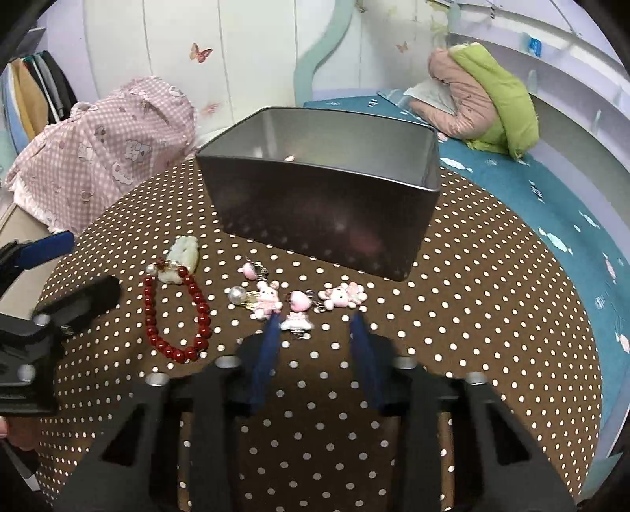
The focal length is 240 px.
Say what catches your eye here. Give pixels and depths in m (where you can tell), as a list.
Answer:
- pearl earring (236, 294): 0.135 m
- small pink charm (297, 322): 0.124 m
- pale jade pendant (182, 252): 0.161 m
- red bead bracelet (173, 315)
- teal cover (531, 189)
- open grey tin box (323, 212): 0.128 m

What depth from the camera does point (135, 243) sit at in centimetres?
18.2

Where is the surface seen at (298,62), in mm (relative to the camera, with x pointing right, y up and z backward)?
(-90, 1081, -1038)

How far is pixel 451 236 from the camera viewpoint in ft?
0.552

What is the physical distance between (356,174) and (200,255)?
127 millimetres

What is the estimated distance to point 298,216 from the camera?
0.138 metres

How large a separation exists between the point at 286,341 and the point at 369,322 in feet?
0.153

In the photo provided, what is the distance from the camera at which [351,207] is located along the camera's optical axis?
11.8 centimetres

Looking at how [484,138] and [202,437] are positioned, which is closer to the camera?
[202,437]

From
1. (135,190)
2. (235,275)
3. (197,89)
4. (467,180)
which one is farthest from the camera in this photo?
(197,89)

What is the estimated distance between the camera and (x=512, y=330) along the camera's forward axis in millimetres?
114

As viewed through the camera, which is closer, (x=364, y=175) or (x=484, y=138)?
(x=364, y=175)

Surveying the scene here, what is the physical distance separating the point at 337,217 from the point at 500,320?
0.411 feet

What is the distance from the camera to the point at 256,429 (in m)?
0.095

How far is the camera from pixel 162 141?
2.388 feet

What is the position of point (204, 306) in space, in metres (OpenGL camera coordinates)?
(-0.067, -0.030, -0.135)

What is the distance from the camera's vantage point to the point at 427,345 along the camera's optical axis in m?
0.118

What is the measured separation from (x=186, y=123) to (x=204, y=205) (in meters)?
0.959
